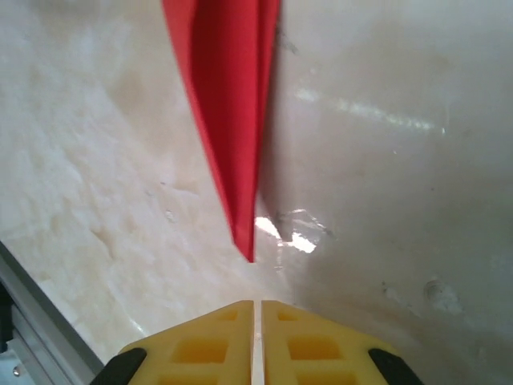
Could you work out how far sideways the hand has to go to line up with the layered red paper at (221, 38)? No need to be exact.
1 centimeter to the left
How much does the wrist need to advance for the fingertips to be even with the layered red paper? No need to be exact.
about 4 centimeters
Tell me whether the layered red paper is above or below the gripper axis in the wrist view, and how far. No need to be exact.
7 centimeters up
